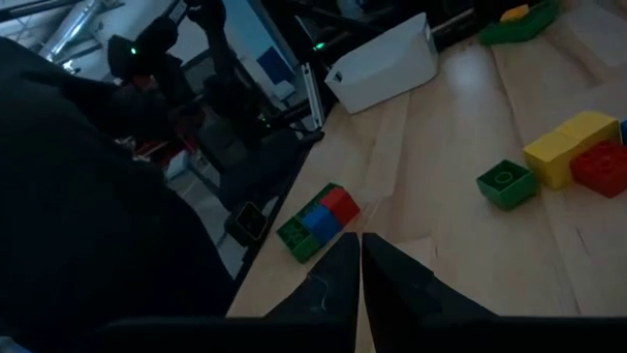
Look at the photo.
### right of the claw: the blue block at column 320, row 222? Reply YES or NO.
NO.

### Does the green block at column 508, row 184 lie on the left-hand or right-hand side of the gripper?
Easy: right.

### What depth would a depth sensor at the camera report for the green block at column 508, row 184? No need to be exact.
Depth: 11 inches.

### Quick one: lateral offset from the jaws to the yellow cube at column 550, row 154? No need to be exact.
Roughly 6 inches to the right.

### Suppose you drive the end effector forward by 4 inches. Would you still come up short of the blue block at column 320, row 222? Reply YES or NO.
YES.

